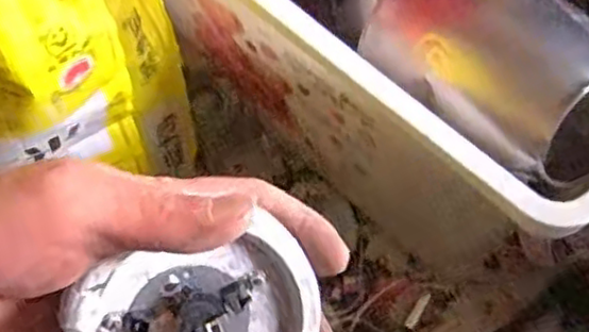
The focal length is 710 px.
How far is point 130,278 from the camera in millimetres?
260

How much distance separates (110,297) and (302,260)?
0.074 m

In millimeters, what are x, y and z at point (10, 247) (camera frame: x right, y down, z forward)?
(-93, 27, 227)

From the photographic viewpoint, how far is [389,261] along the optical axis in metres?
0.736

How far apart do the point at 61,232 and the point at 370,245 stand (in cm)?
54.7

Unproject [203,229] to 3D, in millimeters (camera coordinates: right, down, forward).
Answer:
(-29, 20, 223)

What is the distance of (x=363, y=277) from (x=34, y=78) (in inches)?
16.99

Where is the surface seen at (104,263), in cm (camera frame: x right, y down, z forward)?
(-6.7, 3.4, 24.3)

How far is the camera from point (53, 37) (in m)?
0.398

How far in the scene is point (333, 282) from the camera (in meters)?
0.747

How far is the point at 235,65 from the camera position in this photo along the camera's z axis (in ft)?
2.211

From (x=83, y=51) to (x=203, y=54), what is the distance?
0.269 meters

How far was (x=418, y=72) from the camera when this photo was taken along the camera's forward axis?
20.16 inches

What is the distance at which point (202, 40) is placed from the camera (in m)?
0.676

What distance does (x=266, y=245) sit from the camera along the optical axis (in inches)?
10.58

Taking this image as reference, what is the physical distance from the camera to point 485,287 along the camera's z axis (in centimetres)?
75.1

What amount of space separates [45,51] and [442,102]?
26.8 centimetres

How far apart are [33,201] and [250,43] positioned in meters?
0.404
